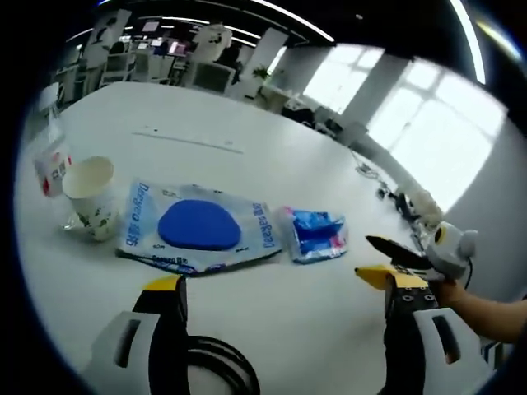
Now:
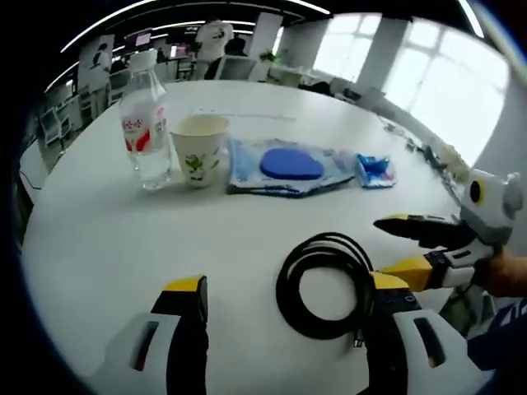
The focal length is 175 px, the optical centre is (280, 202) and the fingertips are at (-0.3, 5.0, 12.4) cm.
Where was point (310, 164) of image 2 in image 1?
[223, 227]
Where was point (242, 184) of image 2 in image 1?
[130, 250]
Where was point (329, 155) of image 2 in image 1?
[258, 214]
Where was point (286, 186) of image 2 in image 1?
[177, 260]
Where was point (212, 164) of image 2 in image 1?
[99, 224]
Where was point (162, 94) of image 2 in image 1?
[58, 137]
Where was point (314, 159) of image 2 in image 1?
[234, 219]
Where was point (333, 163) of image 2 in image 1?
[258, 227]
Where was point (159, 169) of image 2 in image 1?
[63, 213]
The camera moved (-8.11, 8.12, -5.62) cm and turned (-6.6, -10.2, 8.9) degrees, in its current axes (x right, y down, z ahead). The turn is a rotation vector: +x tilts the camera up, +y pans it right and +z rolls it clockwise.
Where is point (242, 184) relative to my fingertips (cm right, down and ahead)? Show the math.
Same point in image 1: (130, 250)
Lens distortion: too large to triangulate
Estimated depth ≈ 22.3 cm
Right of the camera = (x - centre x) × depth / focal length = (242 - 280) × 22.3 / 175 = -4.8 cm
Down from the camera = (y - centre y) × depth / focal length = (184 - 202) × 22.3 / 175 = -2.3 cm
Offset = (right, down, depth) - fingertips = (-4.8, -2.3, 22.3) - (-0.3, 5.0, 12.4) = (-4.5, -7.3, 9.9) cm
Between the fingers? no
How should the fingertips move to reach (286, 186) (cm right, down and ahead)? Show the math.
Same point in image 1: (177, 260)
Lens distortion: too large to triangulate
Estimated depth ≈ 24.3 cm
Right of the camera = (x - centre x) × depth / focal length = (286 - 280) × 24.3 / 175 = 0.8 cm
Down from the camera = (y - centre y) × depth / focal length = (186 - 202) × 24.3 / 175 = -2.2 cm
Offset = (right, down, depth) - fingertips = (0.8, -2.2, 24.3) - (-0.3, 5.0, 12.4) = (1.1, -7.2, 11.9) cm
Between the fingers? no
